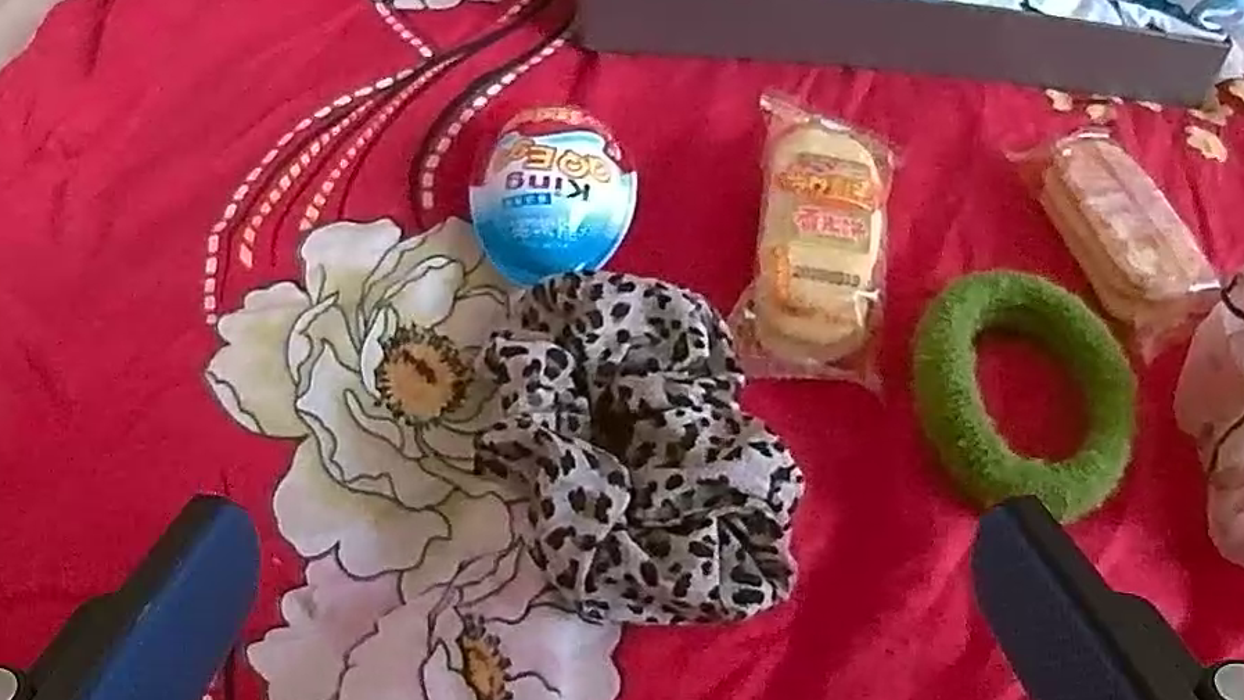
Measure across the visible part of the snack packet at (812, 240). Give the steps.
Physical span ≈ 3.9 cm
Endpoints: (760, 235), (884, 247)
Apparent span = √((884 − 760)² + (247 − 235)²) = 125 px
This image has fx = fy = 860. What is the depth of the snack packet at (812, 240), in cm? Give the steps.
Depth = focal length × physical span ÷ apparent span = 860 × 3.9 ÷ 125 = 26.8 cm
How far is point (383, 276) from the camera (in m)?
0.266
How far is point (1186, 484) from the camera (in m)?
0.220
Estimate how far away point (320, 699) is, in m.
0.181
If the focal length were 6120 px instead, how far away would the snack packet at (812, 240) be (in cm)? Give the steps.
Depth = focal length × physical span ÷ apparent span = 6120 × 3.9 ÷ 125 = 190.9 cm
